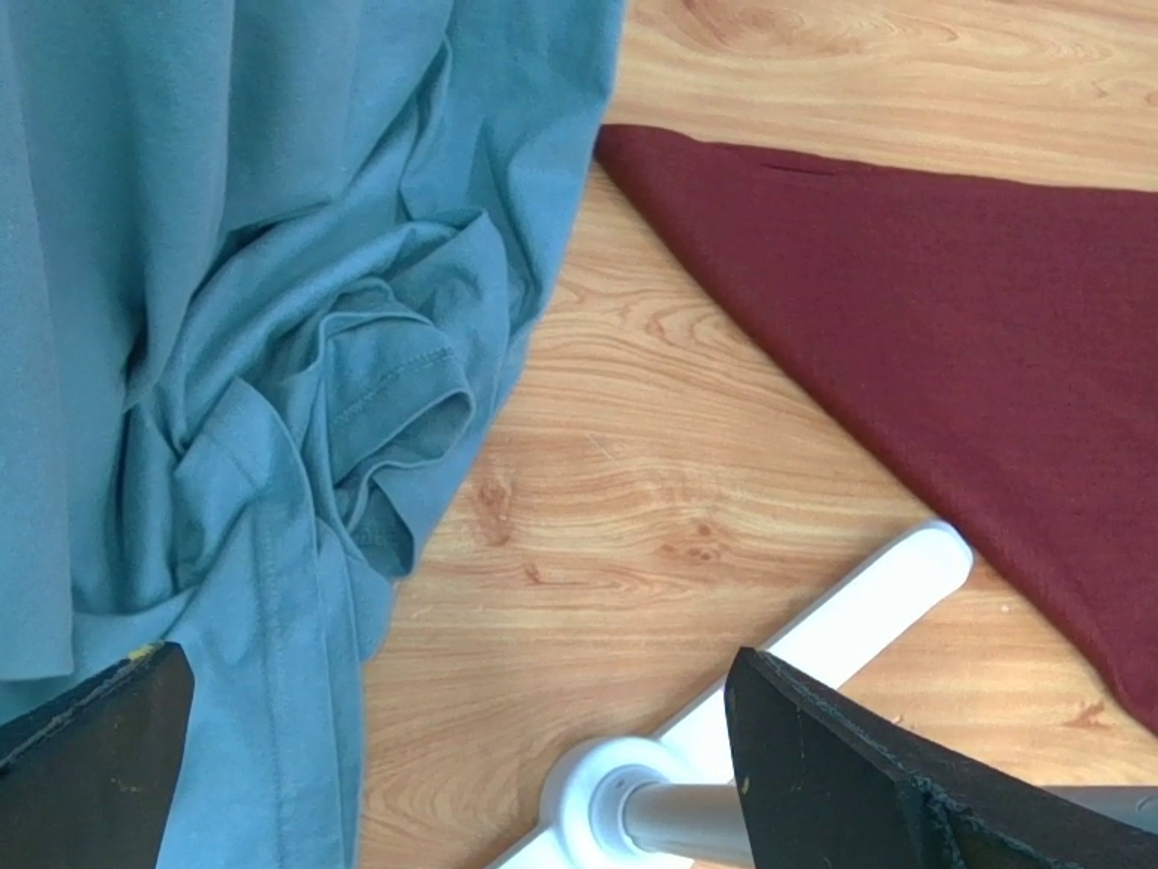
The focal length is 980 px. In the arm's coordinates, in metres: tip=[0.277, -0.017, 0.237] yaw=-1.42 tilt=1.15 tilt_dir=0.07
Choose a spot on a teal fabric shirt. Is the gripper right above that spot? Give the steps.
Teal fabric shirt: pixel (18, 297)
Spot straight below the gripper: (356, 753)
Error right in the picture ≈ -0.078 m
Error up in the picture ≈ 0.068 m
Picture right, in the arm's axes = (cos(yaw), sin(yaw)) = (cos(-1.42), sin(-1.42)) = (0.150, -0.989)
Picture up, in the arm's axes = (-sin(yaw), cos(yaw)) = (0.989, 0.150)
Move = error right × picture right + error up × picture up = -0.078 × (0.150, -0.989) + 0.068 × (0.989, 0.150) = (0.056, 0.087) m
Target = tip + move = (0.277, -0.017) + (0.056, 0.087) = (0.333, 0.070) m
Distance to move = √(0.056² + 0.087²) = 0.103 m
Lined up (within 0.02 m)? 0.103 ≥ 0.02, so no
